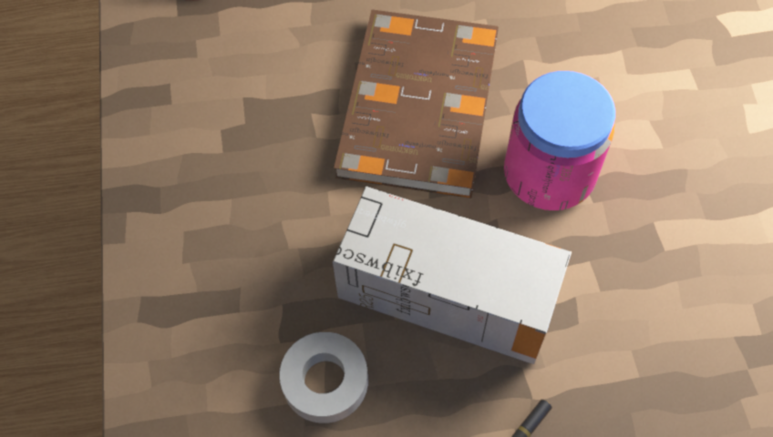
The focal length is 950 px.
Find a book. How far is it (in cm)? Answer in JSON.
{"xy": [418, 104], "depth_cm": 82.1}
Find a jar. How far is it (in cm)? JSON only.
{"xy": [559, 139], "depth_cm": 70.8}
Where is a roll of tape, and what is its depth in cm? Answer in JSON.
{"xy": [316, 353], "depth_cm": 71.6}
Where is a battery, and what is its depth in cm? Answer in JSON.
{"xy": [533, 419], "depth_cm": 70.0}
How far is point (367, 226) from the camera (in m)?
0.709
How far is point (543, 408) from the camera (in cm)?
70.4
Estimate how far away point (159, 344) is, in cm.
74.2
